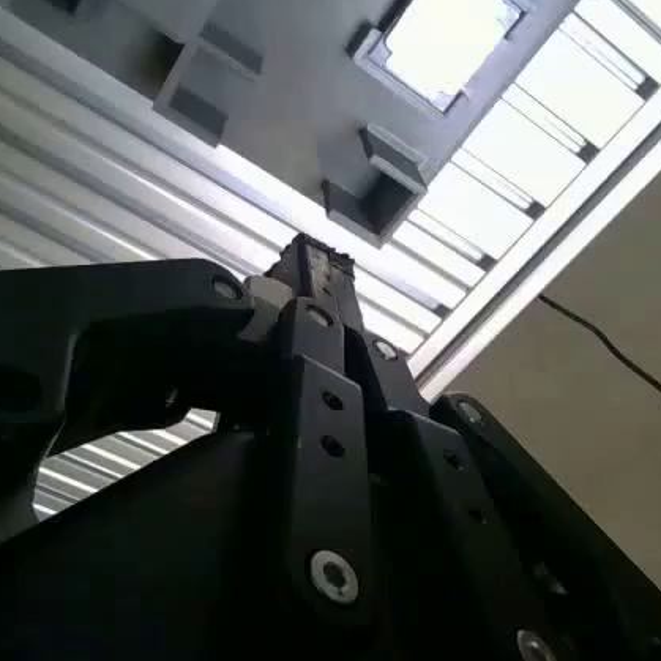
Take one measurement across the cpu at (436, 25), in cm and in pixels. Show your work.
True size ≈ 4.3 cm
Edge pixels: (409, 4), (483, 61)
Size in the image = sqrt((483 - 409)^2 + (61 - 4)^2) = 93 px
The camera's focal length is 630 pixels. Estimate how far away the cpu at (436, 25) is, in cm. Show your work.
Distance = focal length * true size / size in the image = 630 * 4.3 / 93 = 29.1 cm
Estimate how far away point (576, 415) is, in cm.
153.0
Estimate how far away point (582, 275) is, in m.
1.313
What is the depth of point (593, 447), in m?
1.589
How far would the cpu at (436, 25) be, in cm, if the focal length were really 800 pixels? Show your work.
Distance = focal length * true size / size in the image = 800 * 4.3 / 93 = 37.0 cm
